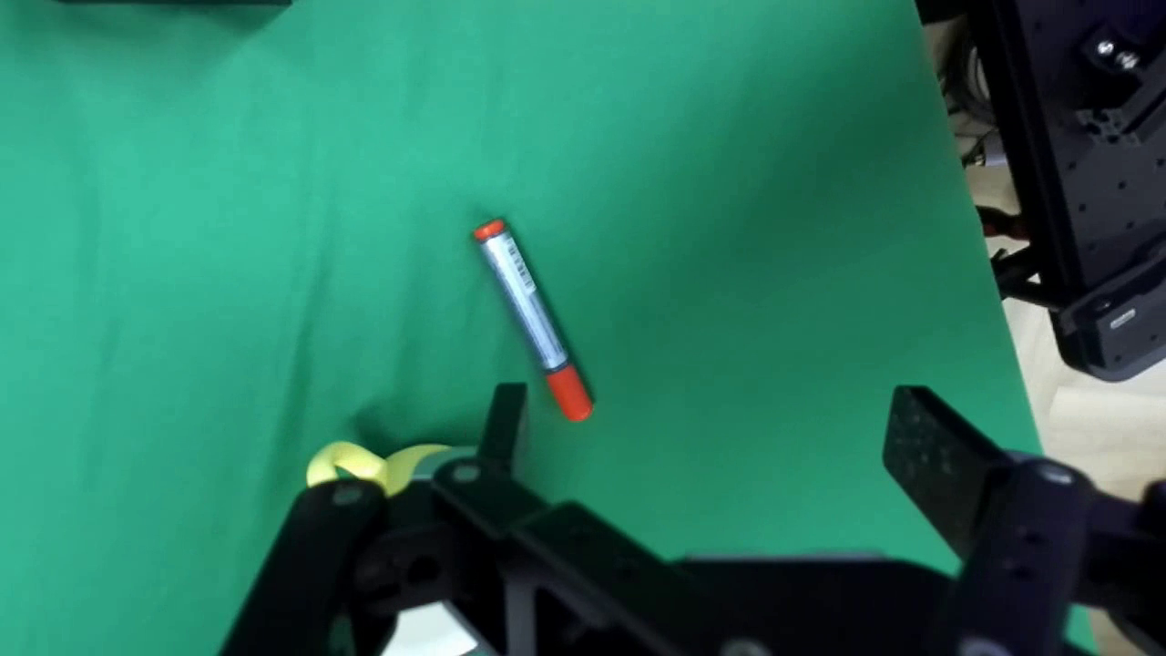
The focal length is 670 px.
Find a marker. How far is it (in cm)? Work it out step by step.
Pixel: (499, 249)
Endpoints: (486, 223), (584, 419)
Apparent size = √((584 − 486)² + (419 − 223)²) = 219 px
Actual size ≈ 12.8 cm
Depth = focal length × actual size ÷ apparent size = 670 × 12.8 ÷ 219 = 39.2 cm
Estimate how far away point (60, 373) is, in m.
0.356
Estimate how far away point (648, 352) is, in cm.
40.9
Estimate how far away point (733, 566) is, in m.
0.097
